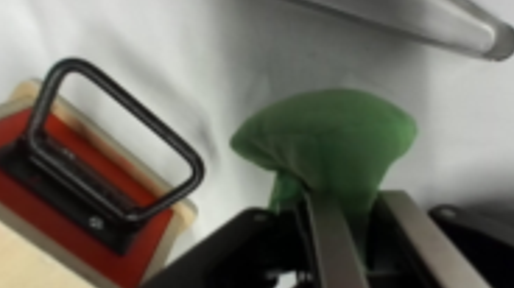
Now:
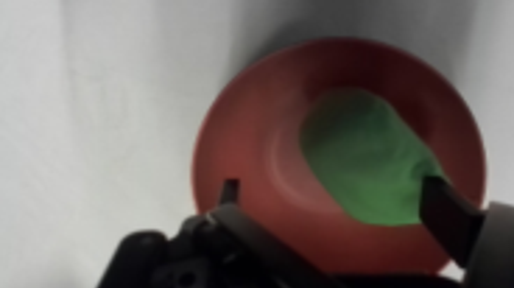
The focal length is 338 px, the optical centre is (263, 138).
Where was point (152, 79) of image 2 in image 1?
out of view
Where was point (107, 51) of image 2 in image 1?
out of view
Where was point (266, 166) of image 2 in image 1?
out of view
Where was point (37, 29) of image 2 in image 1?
out of view
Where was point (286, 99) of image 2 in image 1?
out of view
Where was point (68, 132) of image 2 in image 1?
out of view
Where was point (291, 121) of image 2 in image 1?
out of view
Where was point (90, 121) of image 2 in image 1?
out of view
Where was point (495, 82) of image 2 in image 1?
out of view
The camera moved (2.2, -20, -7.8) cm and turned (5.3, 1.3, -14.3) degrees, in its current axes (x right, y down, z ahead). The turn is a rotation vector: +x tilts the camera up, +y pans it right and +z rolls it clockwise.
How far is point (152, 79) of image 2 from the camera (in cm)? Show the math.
Same point in image 1: out of view, so can't triangulate
Estimated depth: about 25.7 cm
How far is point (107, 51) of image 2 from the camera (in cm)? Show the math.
Same point in image 1: out of view, so can't triangulate
Estimated depth: about 25.4 cm
